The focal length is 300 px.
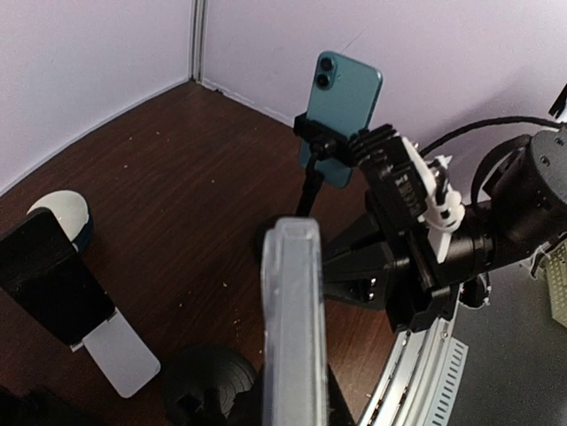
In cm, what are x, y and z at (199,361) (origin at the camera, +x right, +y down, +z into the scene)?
(-10.7, 16.2, 31.2)

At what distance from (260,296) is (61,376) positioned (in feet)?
0.96

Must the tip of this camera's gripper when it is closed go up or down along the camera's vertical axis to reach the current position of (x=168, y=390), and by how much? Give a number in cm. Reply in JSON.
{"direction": "down", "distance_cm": 13.7}

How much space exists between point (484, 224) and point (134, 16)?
0.72 meters

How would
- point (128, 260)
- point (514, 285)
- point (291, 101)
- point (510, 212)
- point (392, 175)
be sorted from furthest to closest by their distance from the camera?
1. point (291, 101)
2. point (514, 285)
3. point (128, 260)
4. point (510, 212)
5. point (392, 175)

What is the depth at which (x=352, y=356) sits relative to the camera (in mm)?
366

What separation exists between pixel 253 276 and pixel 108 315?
0.21 m

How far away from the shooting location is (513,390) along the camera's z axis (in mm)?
354

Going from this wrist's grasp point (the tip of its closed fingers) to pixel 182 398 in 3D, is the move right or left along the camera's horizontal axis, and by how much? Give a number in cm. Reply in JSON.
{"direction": "left", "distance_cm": 12.3}

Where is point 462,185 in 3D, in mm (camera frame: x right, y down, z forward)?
(381, -81, 589)

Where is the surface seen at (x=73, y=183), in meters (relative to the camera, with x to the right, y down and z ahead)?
(-0.393, -0.070, 0.438)

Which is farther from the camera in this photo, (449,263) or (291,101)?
(291,101)

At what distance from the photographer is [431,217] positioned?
0.16m

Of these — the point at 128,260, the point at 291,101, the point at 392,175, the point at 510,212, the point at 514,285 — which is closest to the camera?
the point at 392,175

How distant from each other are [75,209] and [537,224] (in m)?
0.52

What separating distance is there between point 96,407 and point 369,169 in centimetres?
37.9

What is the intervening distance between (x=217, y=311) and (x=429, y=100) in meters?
0.54

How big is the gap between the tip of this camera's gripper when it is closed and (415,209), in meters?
0.10

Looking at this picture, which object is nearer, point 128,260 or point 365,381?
point 365,381

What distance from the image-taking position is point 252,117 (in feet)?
2.14

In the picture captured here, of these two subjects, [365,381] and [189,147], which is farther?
[189,147]

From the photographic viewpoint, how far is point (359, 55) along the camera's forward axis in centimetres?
53.6

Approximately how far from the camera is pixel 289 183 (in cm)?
54.1

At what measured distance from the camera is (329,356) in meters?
0.36

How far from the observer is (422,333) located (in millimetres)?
404

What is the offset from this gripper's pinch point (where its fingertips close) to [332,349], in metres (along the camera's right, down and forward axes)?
(0.054, 0.114, 0.275)

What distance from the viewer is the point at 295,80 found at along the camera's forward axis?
0.65 m
